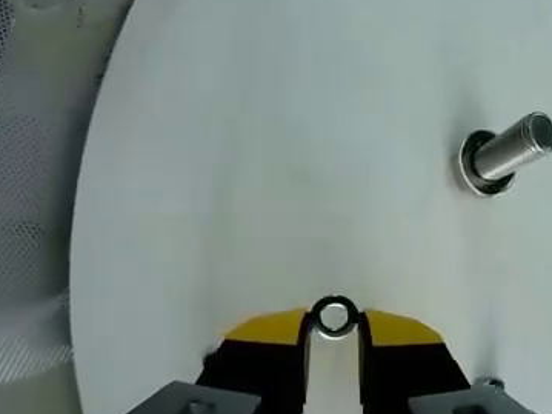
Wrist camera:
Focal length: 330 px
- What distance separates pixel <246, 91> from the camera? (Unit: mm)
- It's roughly 177 millimetres from the lens.
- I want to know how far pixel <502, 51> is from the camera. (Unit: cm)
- Roughly 16.1 centimetres from the viewpoint.
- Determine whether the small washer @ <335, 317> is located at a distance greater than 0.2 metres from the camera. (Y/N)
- N
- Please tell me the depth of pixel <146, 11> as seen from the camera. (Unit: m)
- I'd say 0.198 metres.
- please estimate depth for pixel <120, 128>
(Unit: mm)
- It's 185 millimetres away.
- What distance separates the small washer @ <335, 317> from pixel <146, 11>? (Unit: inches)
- approx 9.3 inches
